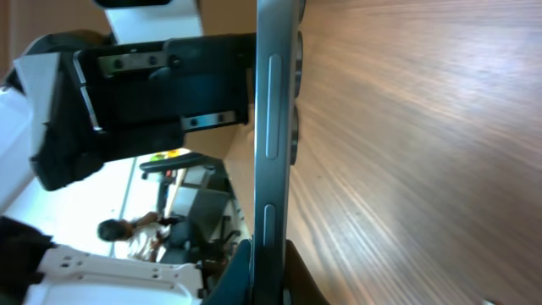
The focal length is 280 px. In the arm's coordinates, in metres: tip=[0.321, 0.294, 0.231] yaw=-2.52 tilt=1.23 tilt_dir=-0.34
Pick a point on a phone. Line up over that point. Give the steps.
Phone: pixel (273, 127)
Going straight down, the gripper lands at: (540, 272)
Gap right in the image ≈ 0.043 m (measured parallel to the ground, though from here the point appears left of the landing spot)
Gap up in the image ≈ 0.021 m
Image right, in the arm's axes = (cos(yaw), sin(yaw)) = (cos(-2.52), sin(-2.52)) = (-0.813, -0.582)
Image up, in the arm's axes = (-sin(yaw), cos(yaw)) = (0.582, -0.813)
Move = gap right × image right + gap up × image up = 0.043 × (-0.813, -0.582) + 0.021 × (0.582, -0.813) = (-0.023, -0.042) m
New position = tip + move = (0.321, 0.294) + (-0.023, -0.042) = (0.298, 0.252) m
Length of the move = √((-0.023)² + (-0.042)²) = 0.048 m
Lined up before the move (within 0.02 m)? 0.048 ≥ 0.02, so no
